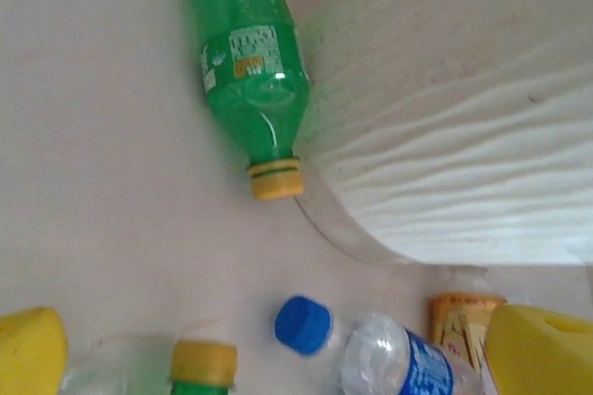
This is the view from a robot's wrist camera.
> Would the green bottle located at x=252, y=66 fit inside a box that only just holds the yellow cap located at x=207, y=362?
no
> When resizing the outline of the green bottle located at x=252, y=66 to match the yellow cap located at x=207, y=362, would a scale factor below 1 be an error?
no
